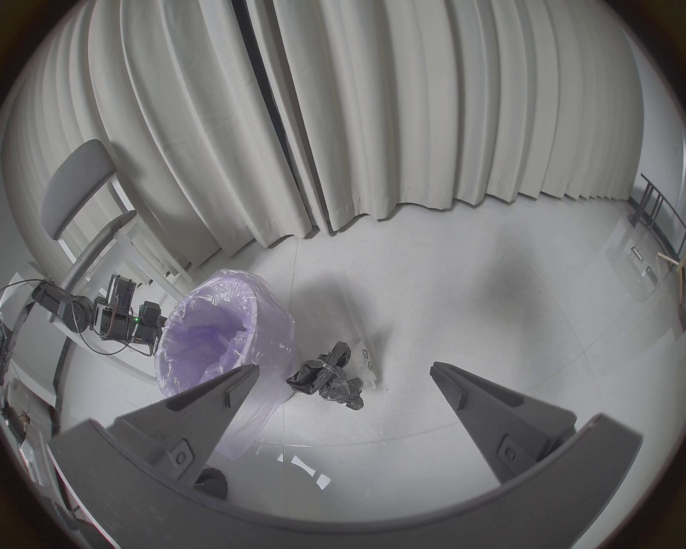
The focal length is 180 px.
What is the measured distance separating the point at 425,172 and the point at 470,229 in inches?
10.88

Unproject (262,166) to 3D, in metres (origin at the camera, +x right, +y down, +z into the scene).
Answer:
(-0.277, -0.378, 0.555)

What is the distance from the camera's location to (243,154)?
51.3 cm

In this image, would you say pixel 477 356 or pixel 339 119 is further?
pixel 339 119

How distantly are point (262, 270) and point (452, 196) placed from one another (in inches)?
32.10

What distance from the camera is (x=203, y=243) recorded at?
774mm

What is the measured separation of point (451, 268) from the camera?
0.516m

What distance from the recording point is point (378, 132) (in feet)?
1.606

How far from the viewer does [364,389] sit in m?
0.355

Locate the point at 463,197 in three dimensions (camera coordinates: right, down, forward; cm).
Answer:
(51.6, -33.0, 66.2)

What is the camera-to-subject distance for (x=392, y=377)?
1.183 feet

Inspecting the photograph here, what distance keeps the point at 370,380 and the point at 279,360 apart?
21.4 centimetres

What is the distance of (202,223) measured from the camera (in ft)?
2.403

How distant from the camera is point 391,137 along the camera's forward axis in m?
0.519

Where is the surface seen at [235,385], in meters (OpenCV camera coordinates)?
(-0.047, 0.049, 0.067)

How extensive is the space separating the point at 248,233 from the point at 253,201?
0.225 metres

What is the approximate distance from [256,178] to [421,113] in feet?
2.016

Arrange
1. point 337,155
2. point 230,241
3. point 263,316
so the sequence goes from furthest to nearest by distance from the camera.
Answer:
1. point 230,241
2. point 337,155
3. point 263,316

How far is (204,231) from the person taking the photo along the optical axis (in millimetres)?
751

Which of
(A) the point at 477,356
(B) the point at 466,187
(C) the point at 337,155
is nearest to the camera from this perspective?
(A) the point at 477,356

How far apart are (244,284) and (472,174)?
843mm

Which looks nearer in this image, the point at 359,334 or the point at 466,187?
the point at 359,334

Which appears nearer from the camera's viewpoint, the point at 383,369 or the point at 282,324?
the point at 282,324
